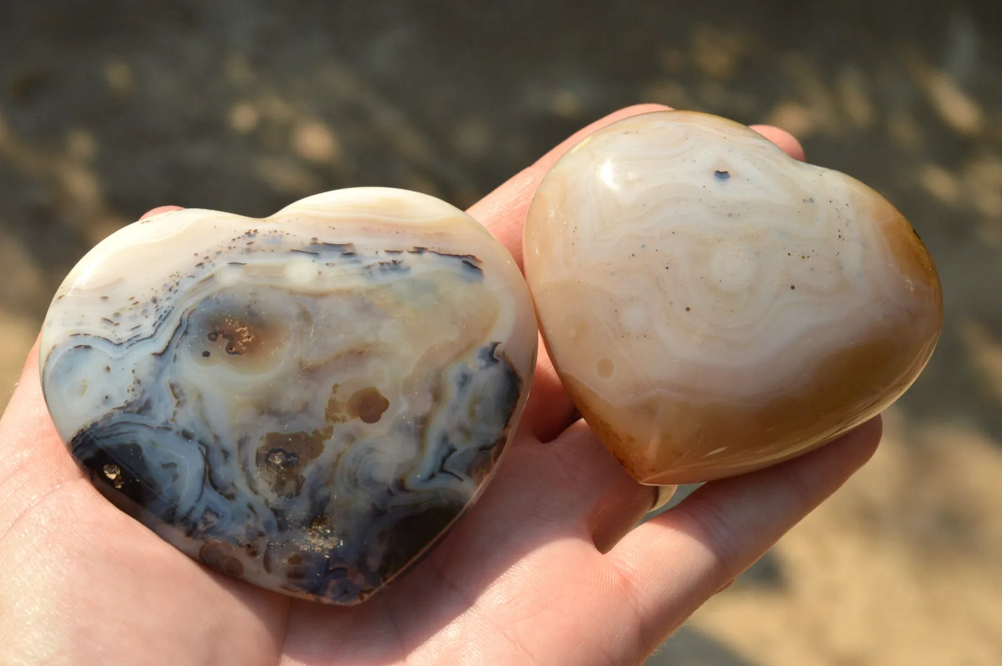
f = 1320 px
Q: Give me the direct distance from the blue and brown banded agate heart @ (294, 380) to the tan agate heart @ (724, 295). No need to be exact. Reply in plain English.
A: The estimated distance from the tan agate heart @ (724, 295) to the blue and brown banded agate heart @ (294, 380) is 8 cm.
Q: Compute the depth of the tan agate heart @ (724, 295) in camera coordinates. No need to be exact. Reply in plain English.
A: From the lens, the tan agate heart @ (724, 295) is about 23 cm away.
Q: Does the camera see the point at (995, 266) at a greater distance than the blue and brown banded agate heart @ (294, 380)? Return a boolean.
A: true
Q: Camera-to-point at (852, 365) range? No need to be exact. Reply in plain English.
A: From the viewpoint of this photo, the point at (852, 365) is 23 cm away.
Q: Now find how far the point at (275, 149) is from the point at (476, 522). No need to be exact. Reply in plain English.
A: In the real scene, the point at (476, 522) and the point at (275, 149) are separated by 14 cm, point to point.
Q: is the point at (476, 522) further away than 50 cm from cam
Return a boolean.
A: false
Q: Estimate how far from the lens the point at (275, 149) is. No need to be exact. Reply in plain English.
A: The picture puts the point at (275, 149) at a depth of 34 cm.
